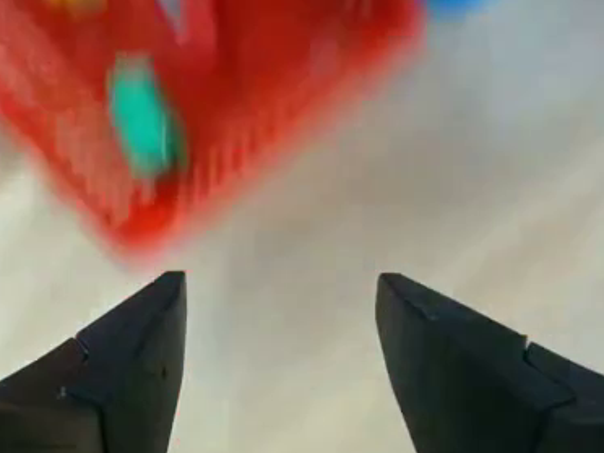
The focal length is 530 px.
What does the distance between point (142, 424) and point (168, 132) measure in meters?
0.130

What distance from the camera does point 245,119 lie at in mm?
198

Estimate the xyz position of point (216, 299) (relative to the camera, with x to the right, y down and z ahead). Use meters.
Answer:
(-0.036, 0.030, 0.216)

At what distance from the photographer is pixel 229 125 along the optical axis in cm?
19.9

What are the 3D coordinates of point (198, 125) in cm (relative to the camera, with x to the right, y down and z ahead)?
(-4.0, -3.9, 19.8)

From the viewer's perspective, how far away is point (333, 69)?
0.623 ft

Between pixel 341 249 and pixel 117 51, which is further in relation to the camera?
pixel 341 249

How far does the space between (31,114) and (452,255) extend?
16.3 centimetres

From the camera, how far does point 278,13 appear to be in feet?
0.632

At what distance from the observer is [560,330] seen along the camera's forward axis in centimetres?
22.6

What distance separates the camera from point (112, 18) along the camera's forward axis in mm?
188

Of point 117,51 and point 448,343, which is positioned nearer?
point 448,343

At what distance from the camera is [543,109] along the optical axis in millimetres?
208

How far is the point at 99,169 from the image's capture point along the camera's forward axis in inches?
6.40

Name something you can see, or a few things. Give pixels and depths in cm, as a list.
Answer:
- red basket (198, 163): 19.7 cm

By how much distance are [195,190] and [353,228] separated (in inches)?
2.68

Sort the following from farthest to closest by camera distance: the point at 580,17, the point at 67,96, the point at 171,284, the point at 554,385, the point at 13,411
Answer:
the point at 580,17
the point at 67,96
the point at 171,284
the point at 554,385
the point at 13,411

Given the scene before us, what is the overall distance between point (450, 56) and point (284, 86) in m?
0.062
